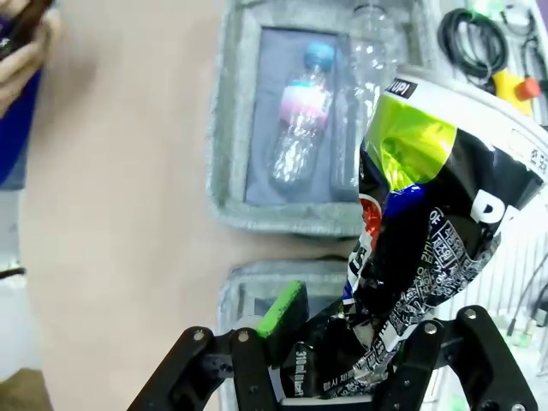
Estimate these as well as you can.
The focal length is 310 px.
Query: The can at pixel (x=424, y=248) — depth?
1. 15 cm
2. 5 cm
3. 26 cm
4. 9 cm
Result: 4
Query: distance from camera to pixel (x=342, y=122)?
1. 147 cm
2. 32 cm
3. 68 cm
Result: 2
Query: Estimate the distance between the camera and pixel (x=450, y=87).
1. 2 cm
2. 4 cm
3. 8 cm
4. 1 cm
Result: 3
